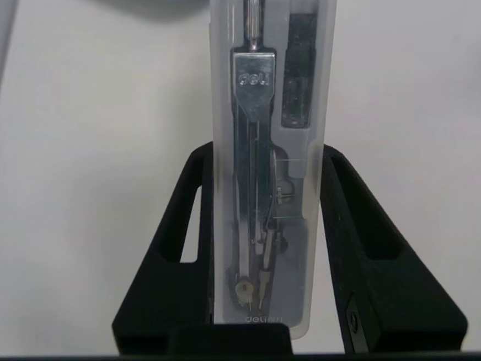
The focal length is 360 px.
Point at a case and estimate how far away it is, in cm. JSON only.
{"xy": [273, 8], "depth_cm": 12.1}
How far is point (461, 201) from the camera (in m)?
0.192
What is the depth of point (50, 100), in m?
0.247
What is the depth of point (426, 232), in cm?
19.9
